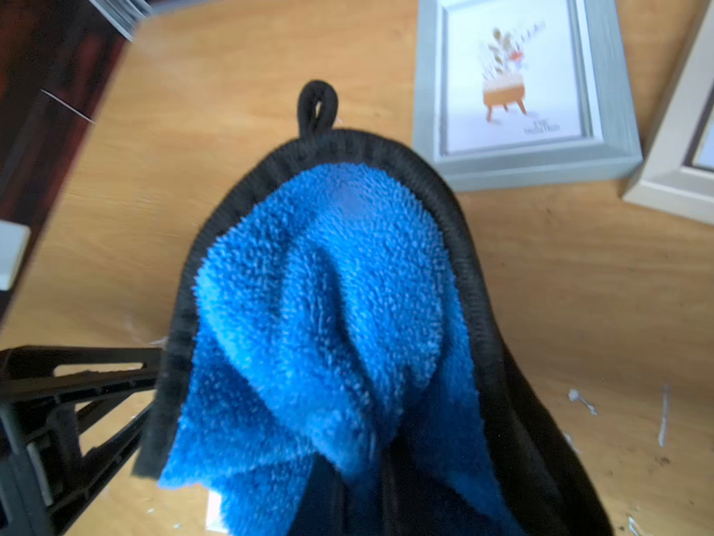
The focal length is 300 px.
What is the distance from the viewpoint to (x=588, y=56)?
0.229m

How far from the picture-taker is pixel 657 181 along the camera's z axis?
0.188 m

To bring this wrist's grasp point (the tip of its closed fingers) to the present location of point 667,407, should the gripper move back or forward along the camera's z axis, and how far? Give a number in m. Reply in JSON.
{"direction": "forward", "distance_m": 0.077}

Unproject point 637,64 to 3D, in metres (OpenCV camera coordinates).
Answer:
(0.205, -0.139, 0.227)

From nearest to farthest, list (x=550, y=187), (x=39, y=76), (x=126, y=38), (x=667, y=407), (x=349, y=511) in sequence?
(x=349, y=511), (x=667, y=407), (x=550, y=187), (x=39, y=76), (x=126, y=38)

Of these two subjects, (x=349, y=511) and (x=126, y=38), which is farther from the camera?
(x=126, y=38)

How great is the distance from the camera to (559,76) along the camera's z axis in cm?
23.3

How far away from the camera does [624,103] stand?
0.685 feet

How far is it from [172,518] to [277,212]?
0.301 metres

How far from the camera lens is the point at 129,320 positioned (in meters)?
0.322

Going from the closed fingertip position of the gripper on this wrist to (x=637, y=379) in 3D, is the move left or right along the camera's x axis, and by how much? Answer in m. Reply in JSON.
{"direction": "right", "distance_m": 0.165}

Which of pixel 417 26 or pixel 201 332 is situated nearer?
pixel 201 332

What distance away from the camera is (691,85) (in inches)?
7.79

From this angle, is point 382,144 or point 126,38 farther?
point 126,38

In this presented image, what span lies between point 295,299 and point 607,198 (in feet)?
0.779

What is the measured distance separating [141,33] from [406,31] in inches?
19.29

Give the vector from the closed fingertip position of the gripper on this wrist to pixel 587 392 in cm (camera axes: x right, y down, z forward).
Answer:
(14.0, 1.9, 8.9)

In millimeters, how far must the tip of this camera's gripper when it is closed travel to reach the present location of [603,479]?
171

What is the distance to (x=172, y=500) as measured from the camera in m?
0.250

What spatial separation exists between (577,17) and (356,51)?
191 mm

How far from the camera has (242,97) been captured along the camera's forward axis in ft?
1.177

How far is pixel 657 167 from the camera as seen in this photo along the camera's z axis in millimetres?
189

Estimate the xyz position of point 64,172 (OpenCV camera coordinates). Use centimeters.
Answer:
(-49.2, -15.0, 48.2)

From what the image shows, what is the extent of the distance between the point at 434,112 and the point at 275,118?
0.177m

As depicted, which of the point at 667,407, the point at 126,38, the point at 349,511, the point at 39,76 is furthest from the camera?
the point at 126,38

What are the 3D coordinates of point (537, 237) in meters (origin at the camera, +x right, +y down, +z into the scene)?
(0.127, -0.020, 0.217)

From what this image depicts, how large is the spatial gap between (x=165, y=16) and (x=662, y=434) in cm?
75.1
